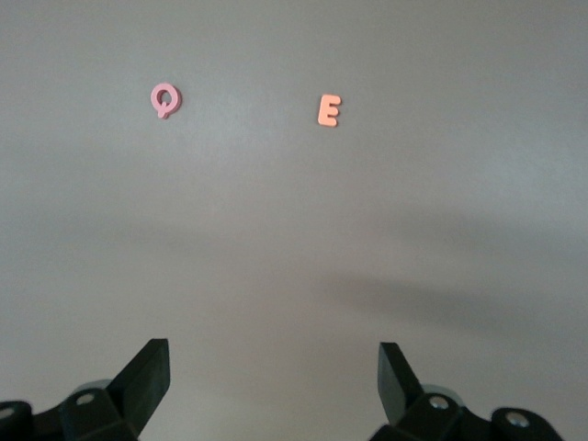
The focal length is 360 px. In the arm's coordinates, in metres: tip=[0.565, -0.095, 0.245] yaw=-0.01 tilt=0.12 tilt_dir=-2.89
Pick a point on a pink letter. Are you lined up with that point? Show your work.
Pink letter: pixel (163, 107)
Spot straight below the gripper: (313, 250)
Gap right in the image: about -0.170 m
Gap up in the image: about 0.169 m
Image right, in the arm's axes = (cos(yaw), sin(yaw)) = (cos(-0.01), sin(-0.01)) = (1.000, -0.010)
Image up, in the arm's axes = (-sin(yaw), cos(yaw)) = (0.010, 1.000)
Move = gap right * image right + gap up * image up = -0.170 * (1.000, -0.010) + 0.169 * (0.010, 1.000) = (-0.168, 0.171) m
New position = tip + move = (0.565, -0.095) + (-0.168, 0.171) = (0.397, 0.076) m
Distance to move = sqrt((-0.168)^2 + 0.171^2) = 0.240 m
Lined up (within 0.02 m)? 0.240 >= 0.02, so no
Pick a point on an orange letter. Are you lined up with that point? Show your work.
Orange letter: pixel (327, 112)
Spot straight below the gripper: (313, 250)
Gap right in the image: about 0.018 m
Gap up in the image: about 0.156 m
Image right, in the arm's axes = (cos(yaw), sin(yaw)) = (cos(-0.01), sin(-0.01)) = (1.000, -0.010)
Image up, in the arm's axes = (-sin(yaw), cos(yaw)) = (0.010, 1.000)
Move = gap right * image right + gap up * image up = 0.018 * (1.000, -0.010) + 0.156 * (0.010, 1.000) = (0.020, 0.156) m
New position = tip + move = (0.565, -0.095) + (0.020, 0.156) = (0.585, 0.061) m
Distance to move = sqrt(0.020^2 + 0.156^2) = 0.157 m
Lined up (within 0.02 m)? 0.157 >= 0.02, so no
